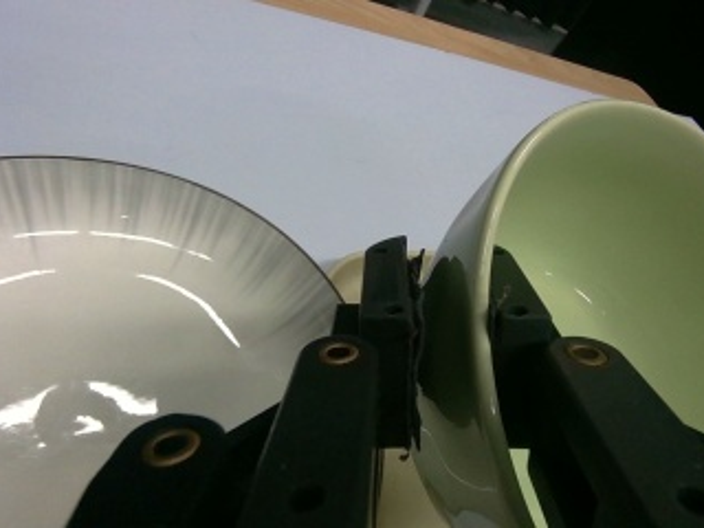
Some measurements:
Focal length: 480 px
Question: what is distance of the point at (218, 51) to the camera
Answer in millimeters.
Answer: 296

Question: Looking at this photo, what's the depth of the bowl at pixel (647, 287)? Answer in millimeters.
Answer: 174

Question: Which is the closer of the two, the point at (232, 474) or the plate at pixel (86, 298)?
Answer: point at (232, 474)

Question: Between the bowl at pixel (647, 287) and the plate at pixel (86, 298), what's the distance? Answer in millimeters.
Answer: 207

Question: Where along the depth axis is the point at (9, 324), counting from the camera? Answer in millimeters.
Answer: 164

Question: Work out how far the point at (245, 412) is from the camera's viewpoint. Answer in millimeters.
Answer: 173

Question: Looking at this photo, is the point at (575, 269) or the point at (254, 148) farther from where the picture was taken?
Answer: point at (254, 148)

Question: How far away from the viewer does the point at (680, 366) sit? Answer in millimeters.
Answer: 169

